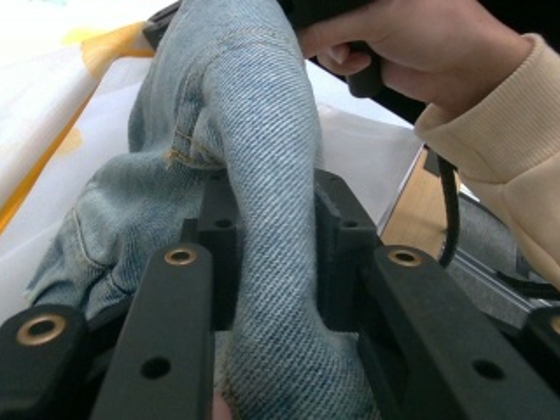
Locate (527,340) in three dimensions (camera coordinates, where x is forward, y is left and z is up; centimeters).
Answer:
(6.4, -3.9, -2.1)

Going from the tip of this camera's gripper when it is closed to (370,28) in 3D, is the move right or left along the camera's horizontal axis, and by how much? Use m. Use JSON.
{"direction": "right", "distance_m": 0.049}

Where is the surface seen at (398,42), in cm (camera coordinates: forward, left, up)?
(20.0, -6.0, 8.6)

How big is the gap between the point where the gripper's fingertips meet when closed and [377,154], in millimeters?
243

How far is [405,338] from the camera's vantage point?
6.2cm

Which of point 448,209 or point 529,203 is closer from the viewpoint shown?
point 529,203

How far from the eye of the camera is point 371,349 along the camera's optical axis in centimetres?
7.8

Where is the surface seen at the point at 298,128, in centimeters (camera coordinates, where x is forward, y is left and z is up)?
(9.4, -0.4, 2.0)

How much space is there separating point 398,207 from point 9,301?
0.322 meters

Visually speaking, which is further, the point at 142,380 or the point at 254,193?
the point at 254,193

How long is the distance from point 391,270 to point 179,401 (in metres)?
0.045

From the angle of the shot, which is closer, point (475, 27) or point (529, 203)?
point (475, 27)

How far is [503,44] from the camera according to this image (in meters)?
0.204

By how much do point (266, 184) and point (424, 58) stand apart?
0.160 meters

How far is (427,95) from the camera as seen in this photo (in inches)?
9.17

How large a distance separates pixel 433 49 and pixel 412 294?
0.174m

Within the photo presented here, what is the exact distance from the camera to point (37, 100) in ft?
0.545

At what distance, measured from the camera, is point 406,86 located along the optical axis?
234 mm

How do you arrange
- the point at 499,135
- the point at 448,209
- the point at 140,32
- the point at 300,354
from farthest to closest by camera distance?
1. the point at 448,209
2. the point at 499,135
3. the point at 140,32
4. the point at 300,354

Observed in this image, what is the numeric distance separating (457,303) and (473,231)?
1615 mm

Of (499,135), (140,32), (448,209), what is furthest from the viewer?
(448,209)

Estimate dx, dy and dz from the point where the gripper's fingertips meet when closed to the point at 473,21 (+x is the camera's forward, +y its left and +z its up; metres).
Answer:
(0.089, -0.100, 0.089)

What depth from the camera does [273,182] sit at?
88 millimetres

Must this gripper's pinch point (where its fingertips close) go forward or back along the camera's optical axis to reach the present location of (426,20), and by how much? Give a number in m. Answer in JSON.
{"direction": "forward", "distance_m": 0.085}

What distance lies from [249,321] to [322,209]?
31 mm

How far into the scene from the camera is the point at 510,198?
24.4 cm

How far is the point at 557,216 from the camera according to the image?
23.7 cm
